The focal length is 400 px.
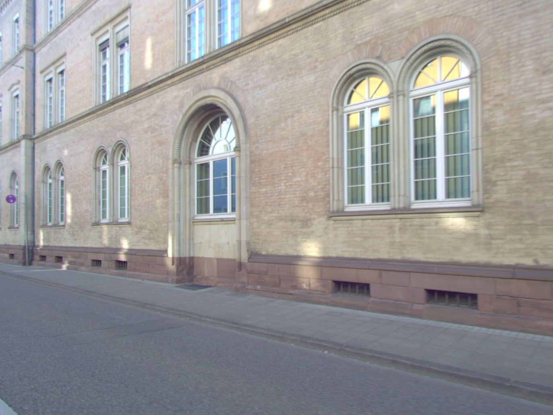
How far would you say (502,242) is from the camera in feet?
19.3

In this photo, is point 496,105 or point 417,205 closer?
point 496,105

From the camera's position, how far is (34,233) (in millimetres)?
19124

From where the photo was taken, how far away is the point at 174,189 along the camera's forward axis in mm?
11487

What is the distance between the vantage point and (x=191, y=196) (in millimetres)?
11596

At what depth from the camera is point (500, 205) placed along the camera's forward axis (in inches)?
233

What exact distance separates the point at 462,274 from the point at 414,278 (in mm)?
771

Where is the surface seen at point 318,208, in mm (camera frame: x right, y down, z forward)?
(856, 21, 8142)

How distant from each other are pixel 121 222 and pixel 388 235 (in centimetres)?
962

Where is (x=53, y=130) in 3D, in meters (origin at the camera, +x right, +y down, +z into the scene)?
(-9.70, -3.26, 17.73)

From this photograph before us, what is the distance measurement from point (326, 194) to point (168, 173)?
18.7ft

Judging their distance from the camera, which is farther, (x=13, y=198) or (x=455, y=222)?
(x=13, y=198)

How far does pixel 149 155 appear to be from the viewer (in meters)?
12.5

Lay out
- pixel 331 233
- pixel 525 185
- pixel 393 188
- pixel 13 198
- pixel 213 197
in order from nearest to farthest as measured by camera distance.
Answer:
pixel 525 185, pixel 393 188, pixel 331 233, pixel 213 197, pixel 13 198

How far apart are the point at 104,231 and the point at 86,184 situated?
2376 mm

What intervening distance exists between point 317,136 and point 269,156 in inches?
53.8

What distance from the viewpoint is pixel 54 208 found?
17.7 m

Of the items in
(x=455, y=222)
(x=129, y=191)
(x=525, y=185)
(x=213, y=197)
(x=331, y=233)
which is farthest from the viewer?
(x=129, y=191)

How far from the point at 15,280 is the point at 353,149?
1186 cm

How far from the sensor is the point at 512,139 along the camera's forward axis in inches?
230

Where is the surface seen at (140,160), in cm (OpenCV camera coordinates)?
(-433, -144, 1291)

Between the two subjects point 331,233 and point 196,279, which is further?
point 196,279

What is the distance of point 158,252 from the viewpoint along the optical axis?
39.0 feet
